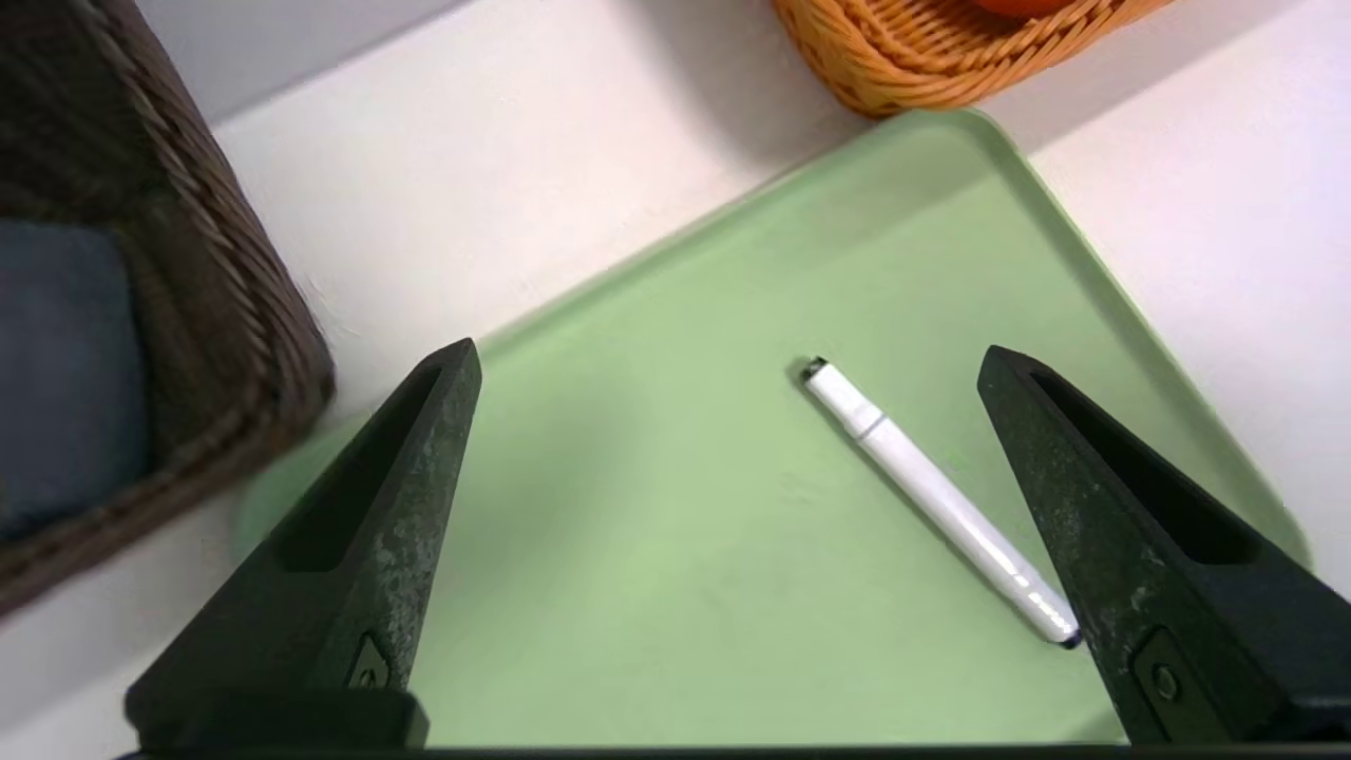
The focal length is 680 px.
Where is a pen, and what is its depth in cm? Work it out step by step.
Position in the image: (929, 495)
Edge pixels: (807, 363), (1077, 643)
Span in the image = √((1077 - 807)² + (643 - 363)²) = 389 px
True span ≈ 15.4 cm
Depth = focal length · true span / span in the image = 680 · 15.4 / 389 = 26.9 cm
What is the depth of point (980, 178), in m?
0.31
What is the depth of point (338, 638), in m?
0.07
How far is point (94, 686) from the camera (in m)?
0.27
